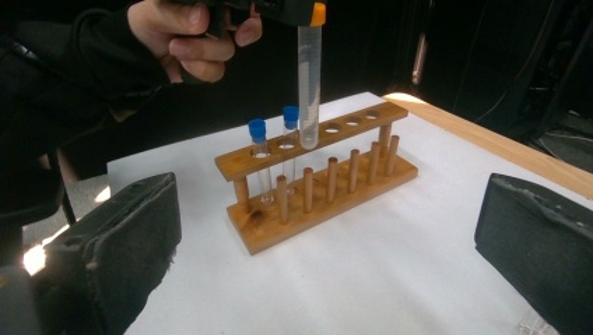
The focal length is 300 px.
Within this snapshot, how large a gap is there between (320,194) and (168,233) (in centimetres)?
28.7

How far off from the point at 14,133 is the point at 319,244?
31.1 cm

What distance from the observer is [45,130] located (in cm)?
29.2

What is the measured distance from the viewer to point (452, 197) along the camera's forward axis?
0.368 metres

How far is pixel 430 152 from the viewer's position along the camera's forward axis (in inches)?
17.65

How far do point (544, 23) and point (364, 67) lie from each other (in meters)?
0.706

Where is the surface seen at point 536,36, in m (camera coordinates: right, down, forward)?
(0.933, -0.509, 1.165)

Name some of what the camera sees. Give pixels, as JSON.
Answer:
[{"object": "wooden rack", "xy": [318, 179]}]

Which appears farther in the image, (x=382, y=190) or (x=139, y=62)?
(x=382, y=190)

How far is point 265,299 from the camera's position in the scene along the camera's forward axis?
0.270m

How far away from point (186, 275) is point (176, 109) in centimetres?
101.9

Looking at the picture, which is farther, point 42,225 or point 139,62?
point 42,225

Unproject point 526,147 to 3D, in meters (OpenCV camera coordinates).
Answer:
(0.372, -0.034, 0.484)

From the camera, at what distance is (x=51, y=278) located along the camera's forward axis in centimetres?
5.0

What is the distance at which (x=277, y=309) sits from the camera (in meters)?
0.262

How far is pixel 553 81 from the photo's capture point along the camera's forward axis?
138.9 centimetres

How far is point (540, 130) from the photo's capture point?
1.433 metres

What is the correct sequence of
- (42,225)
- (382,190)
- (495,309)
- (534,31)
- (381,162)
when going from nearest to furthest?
(495,309), (382,190), (381,162), (534,31), (42,225)
